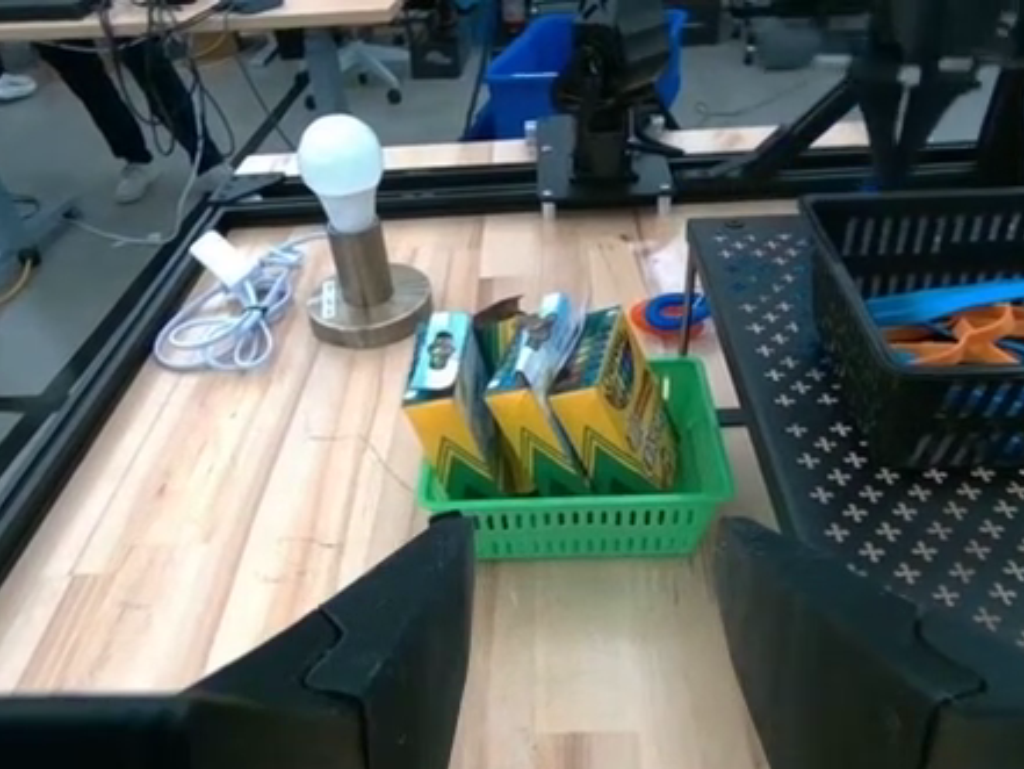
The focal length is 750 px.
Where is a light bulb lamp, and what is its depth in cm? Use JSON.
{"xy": [372, 300], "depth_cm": 56.9}
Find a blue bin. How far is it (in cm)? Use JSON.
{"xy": [528, 66], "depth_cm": 190.9}
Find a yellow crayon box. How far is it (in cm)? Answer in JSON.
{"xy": [604, 393], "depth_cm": 36.2}
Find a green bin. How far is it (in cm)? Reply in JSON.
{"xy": [646, 523], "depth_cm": 37.7}
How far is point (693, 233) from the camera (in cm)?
38.6
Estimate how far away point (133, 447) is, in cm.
49.4
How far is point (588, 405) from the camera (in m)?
0.360
